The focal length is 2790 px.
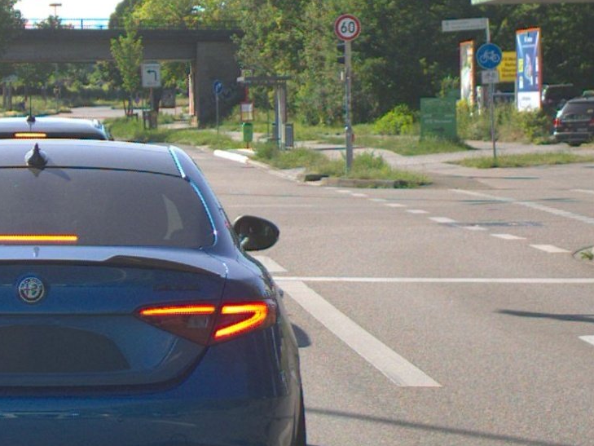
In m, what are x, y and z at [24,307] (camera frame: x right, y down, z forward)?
(-0.88, 0.27, 8.99)

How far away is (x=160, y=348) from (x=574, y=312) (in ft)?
43.7

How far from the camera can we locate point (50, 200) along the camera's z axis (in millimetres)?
9602

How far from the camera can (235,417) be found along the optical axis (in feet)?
29.7

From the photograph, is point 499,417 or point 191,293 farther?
point 499,417

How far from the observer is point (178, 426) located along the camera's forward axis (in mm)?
8994

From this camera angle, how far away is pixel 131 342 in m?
9.10

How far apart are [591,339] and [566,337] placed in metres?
0.17

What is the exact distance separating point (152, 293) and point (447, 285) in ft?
52.4

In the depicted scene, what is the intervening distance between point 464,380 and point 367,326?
3.84 m

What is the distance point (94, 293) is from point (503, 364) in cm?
869

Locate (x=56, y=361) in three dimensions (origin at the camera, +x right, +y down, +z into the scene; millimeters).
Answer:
(-779, 446, 9038)

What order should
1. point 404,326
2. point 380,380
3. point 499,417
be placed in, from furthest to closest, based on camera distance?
point 404,326
point 380,380
point 499,417

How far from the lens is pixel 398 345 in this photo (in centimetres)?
1873

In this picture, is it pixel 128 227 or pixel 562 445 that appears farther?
pixel 562 445

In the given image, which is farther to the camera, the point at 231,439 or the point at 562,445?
the point at 562,445

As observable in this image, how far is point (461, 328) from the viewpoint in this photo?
20.3 metres

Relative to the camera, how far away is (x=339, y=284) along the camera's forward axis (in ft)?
81.1

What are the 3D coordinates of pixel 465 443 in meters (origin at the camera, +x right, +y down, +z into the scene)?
(0.79, 1.03, 13.17)

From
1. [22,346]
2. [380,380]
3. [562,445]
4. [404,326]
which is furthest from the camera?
[404,326]

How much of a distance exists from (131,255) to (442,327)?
11110 millimetres

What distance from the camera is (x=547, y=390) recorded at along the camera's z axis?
15883 millimetres

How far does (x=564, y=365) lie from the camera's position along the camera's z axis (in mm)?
17473
